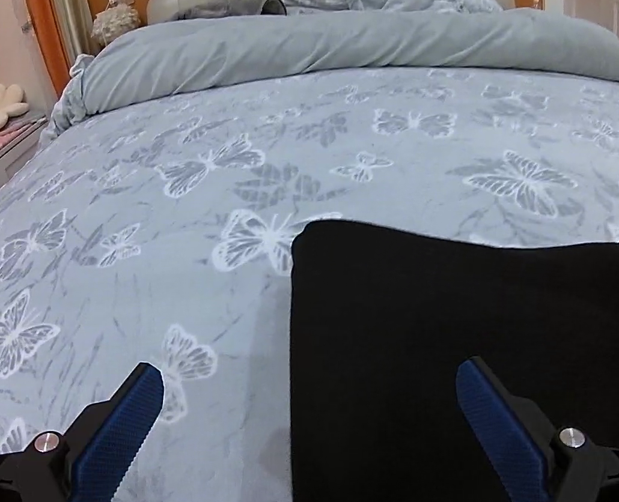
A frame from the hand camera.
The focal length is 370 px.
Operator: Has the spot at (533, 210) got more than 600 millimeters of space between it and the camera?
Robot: no
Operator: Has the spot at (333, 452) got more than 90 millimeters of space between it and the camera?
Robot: yes
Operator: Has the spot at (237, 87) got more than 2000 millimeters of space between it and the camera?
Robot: no
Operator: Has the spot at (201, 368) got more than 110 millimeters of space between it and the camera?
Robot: yes
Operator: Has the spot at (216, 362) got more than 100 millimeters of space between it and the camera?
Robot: yes
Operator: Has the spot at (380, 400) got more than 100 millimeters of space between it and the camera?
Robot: yes
